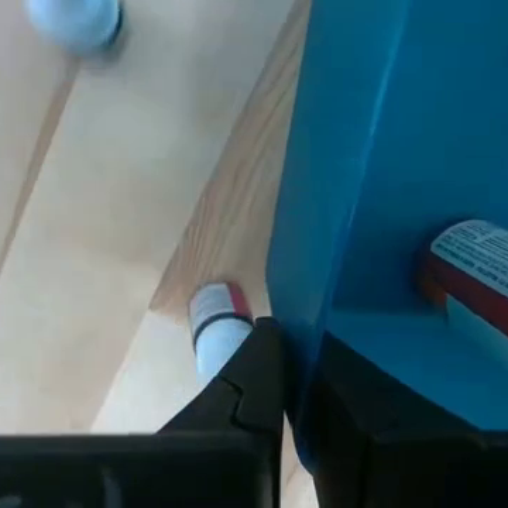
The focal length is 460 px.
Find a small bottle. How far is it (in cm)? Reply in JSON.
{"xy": [69, 30], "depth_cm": 10.8}
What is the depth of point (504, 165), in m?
0.144
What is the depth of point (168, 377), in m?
0.151
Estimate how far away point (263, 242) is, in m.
0.143
